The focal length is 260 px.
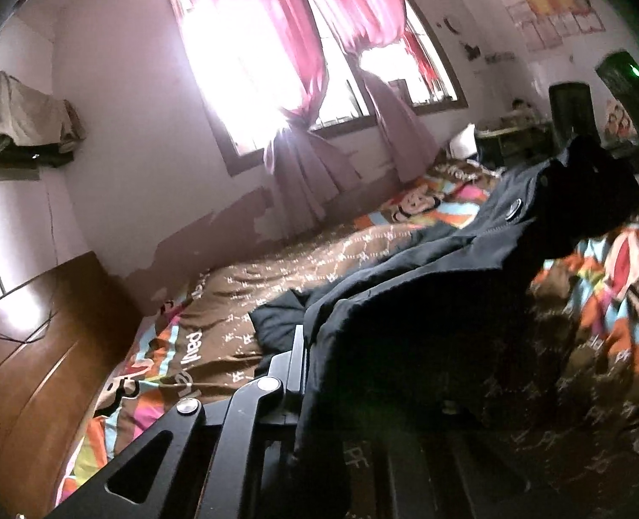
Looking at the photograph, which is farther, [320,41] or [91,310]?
[320,41]

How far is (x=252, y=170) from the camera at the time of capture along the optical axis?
1228 mm

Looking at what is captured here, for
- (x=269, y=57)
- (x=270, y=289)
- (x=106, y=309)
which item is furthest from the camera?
(x=269, y=57)

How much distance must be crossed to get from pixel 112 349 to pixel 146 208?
2.332ft

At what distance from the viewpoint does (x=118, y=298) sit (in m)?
1.051

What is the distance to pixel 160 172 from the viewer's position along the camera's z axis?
1.091 m

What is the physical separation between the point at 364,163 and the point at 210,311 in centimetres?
109.4

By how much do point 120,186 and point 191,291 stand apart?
2.379ft

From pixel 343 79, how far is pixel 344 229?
98.3 centimetres

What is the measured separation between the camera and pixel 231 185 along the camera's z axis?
1.218 metres

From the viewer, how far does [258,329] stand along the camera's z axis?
516 millimetres

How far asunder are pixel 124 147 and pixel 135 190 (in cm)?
25.5

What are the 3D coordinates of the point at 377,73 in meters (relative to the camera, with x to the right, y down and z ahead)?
(0.368, -1.175, 1.318)

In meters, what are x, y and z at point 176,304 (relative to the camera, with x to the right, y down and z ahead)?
(-0.576, 0.182, 0.936)

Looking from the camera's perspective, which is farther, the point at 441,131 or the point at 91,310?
the point at 441,131

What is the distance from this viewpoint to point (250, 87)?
1034 millimetres

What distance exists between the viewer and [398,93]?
1.340m

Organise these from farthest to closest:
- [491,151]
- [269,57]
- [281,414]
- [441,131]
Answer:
[441,131], [491,151], [269,57], [281,414]

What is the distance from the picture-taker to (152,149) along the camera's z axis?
1.048 meters

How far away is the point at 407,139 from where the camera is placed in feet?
4.417

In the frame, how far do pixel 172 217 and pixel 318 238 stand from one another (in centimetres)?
74.5

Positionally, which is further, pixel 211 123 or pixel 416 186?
pixel 416 186

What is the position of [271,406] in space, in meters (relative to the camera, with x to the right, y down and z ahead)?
(-0.015, 0.047, 0.074)
